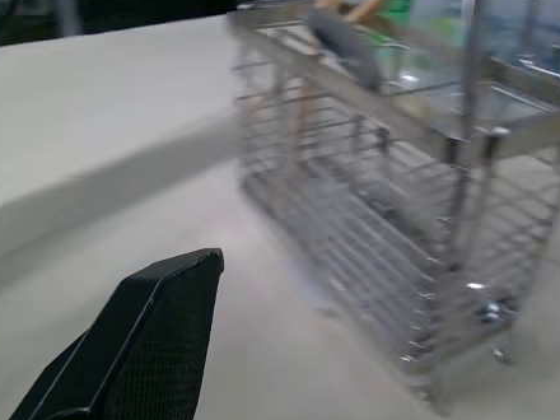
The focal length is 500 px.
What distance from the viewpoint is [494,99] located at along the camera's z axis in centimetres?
23.0

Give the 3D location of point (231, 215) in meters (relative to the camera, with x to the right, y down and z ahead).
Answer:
(-0.035, 0.005, 0.376)

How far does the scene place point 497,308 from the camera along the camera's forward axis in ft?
0.87

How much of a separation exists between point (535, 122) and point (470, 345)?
0.424 ft

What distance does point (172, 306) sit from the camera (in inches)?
3.03

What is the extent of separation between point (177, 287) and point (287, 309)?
0.719 feet

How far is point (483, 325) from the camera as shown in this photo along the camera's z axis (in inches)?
10.37

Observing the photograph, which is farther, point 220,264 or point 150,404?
point 220,264

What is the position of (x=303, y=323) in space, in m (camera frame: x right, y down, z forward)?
(0.014, 0.065, 0.283)

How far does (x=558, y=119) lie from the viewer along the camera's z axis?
0.20 meters

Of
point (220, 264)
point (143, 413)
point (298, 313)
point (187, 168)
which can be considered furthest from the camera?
point (187, 168)

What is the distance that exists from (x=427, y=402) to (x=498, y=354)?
5.3 centimetres

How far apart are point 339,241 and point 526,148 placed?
10.8 centimetres

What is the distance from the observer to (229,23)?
1.033ft

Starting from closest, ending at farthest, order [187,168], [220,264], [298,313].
[220,264], [298,313], [187,168]

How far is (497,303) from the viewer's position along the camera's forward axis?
0.870 feet

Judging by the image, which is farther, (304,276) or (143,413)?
(304,276)

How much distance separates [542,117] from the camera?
0.633ft

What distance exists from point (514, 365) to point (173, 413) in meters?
0.23

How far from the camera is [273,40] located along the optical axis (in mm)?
284

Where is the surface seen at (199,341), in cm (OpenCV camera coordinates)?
(-1.4, 2.3, 8.7)

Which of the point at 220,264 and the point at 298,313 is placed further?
the point at 298,313

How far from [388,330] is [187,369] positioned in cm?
18.6
